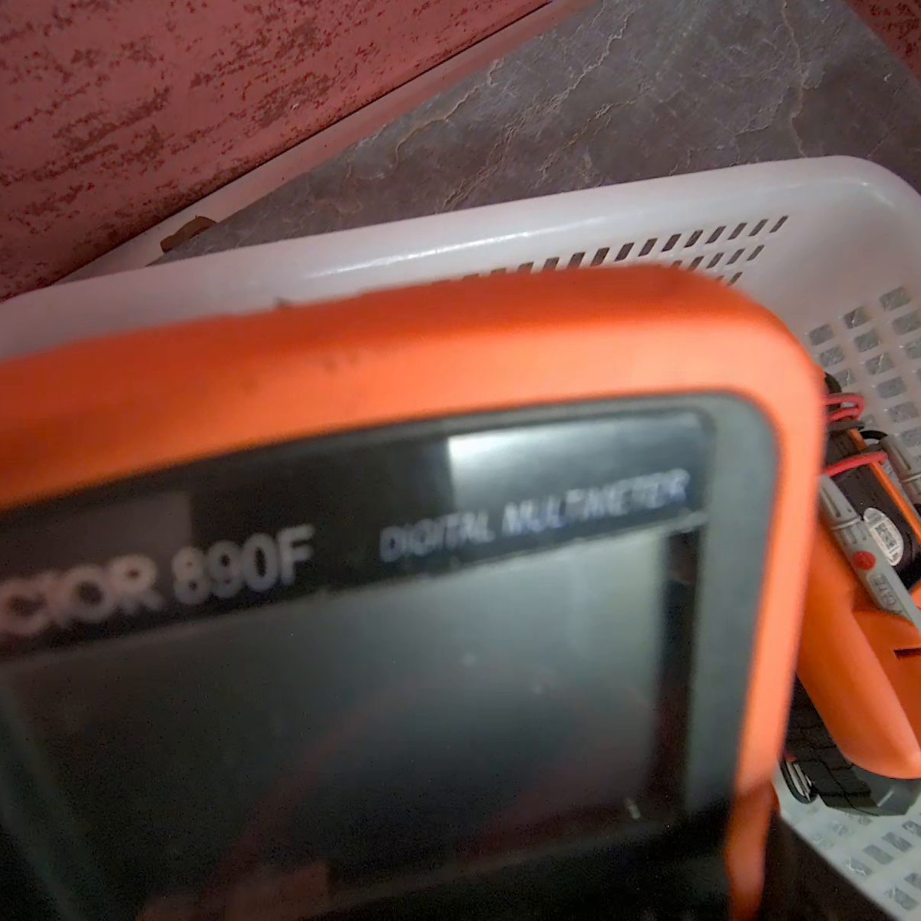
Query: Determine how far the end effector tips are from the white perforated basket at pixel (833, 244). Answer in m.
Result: Approximately 0.250m
